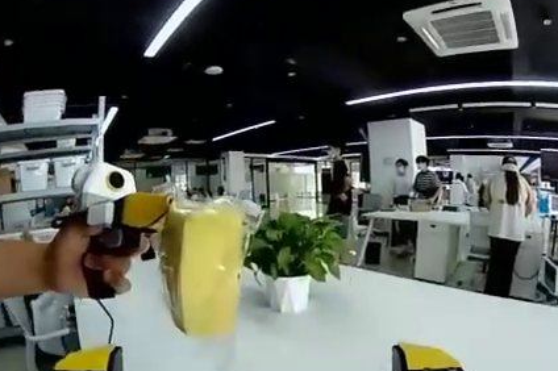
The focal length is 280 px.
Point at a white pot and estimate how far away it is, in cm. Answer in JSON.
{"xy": [286, 291], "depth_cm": 84.6}
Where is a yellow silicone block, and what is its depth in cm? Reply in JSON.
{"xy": [200, 253], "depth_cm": 15.8}
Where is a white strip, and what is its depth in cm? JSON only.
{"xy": [171, 23], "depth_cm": 191.4}
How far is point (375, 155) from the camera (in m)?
5.353
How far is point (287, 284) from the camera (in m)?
0.835
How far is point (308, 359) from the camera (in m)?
0.604
